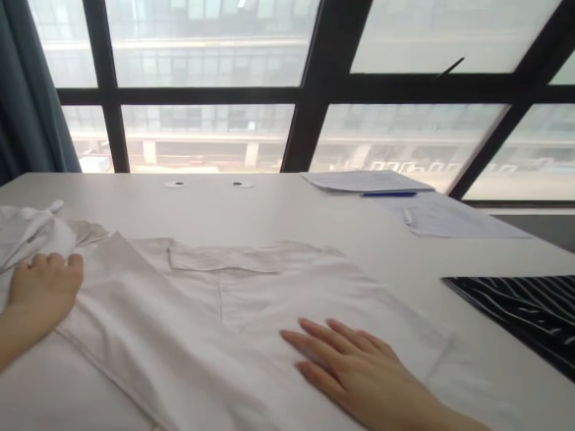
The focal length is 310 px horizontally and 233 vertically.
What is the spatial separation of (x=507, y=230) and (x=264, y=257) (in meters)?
0.529

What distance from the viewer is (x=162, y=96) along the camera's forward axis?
127.6cm

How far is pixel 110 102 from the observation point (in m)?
1.157

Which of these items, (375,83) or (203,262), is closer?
(203,262)

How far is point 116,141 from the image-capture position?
127.3cm

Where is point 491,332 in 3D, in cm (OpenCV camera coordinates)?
(23.3, 19.0, 43.7)

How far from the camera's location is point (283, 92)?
55.92 inches

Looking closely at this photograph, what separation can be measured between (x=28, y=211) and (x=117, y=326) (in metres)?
0.382

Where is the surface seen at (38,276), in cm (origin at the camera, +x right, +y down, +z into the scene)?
(-27.1, 8.5, 27.0)

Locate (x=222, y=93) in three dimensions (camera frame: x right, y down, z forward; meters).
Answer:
(-0.279, -0.655, 1.371)

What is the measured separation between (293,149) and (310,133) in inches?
3.80

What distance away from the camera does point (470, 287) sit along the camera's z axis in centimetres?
52.4

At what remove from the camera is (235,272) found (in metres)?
0.470

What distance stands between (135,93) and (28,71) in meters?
0.386

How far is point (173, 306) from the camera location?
35.2cm

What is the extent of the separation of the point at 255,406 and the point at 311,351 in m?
0.106

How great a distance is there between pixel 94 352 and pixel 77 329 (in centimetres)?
4.3

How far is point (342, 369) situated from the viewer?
301mm

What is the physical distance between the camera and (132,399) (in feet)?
0.722
